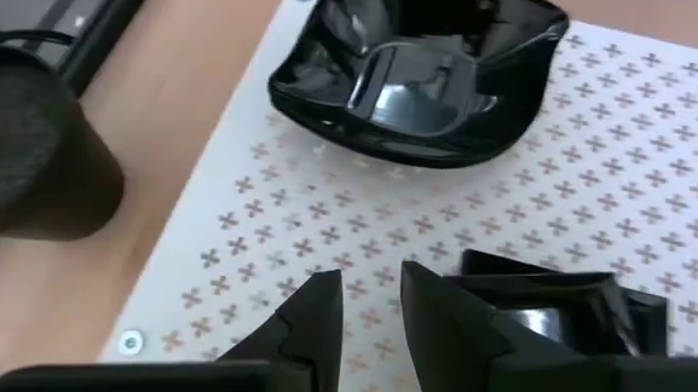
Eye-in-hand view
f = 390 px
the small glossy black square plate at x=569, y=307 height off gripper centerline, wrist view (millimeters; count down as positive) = +19
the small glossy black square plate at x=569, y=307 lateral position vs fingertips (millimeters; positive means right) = +69
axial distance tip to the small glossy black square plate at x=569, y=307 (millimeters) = 13
